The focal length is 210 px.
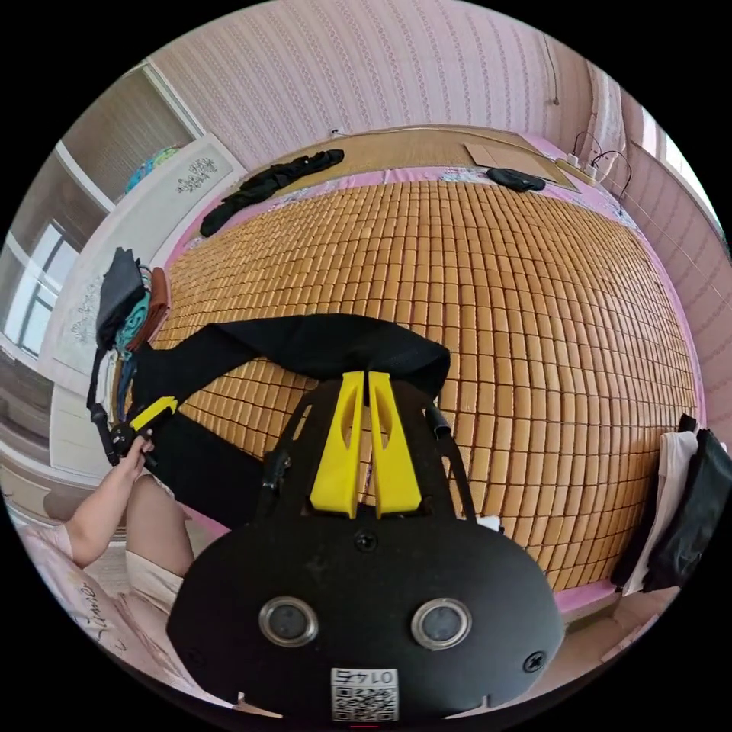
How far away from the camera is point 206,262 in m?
0.54

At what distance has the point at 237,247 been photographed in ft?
1.63

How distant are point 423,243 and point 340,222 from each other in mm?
203

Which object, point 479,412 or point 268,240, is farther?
point 268,240

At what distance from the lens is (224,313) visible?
401 millimetres

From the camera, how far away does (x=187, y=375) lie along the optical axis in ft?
1.20

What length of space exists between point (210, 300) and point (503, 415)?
0.64m

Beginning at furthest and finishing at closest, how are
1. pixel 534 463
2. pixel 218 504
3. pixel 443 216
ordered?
1. pixel 443 216
2. pixel 218 504
3. pixel 534 463

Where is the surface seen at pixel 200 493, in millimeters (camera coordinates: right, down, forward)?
(-293, 208, 269)

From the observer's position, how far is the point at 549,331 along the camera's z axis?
0.717ft

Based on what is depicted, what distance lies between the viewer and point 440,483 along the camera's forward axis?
6.2 cm

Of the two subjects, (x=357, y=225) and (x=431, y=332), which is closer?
(x=431, y=332)

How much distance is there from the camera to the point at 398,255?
0.32 metres

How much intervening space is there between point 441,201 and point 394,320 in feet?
1.05

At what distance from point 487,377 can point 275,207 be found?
77.1cm

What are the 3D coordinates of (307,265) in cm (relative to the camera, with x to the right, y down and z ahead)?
(-11.5, -20.8, 37.0)

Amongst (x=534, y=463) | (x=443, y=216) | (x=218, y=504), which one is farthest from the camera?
(x=443, y=216)

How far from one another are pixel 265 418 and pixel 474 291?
351 millimetres

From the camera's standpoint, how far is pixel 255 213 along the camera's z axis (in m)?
0.56

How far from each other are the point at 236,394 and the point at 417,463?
0.34 m

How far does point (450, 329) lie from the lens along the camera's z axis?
25.8 centimetres

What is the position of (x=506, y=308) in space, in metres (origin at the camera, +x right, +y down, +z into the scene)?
(0.189, -0.090, 0.246)
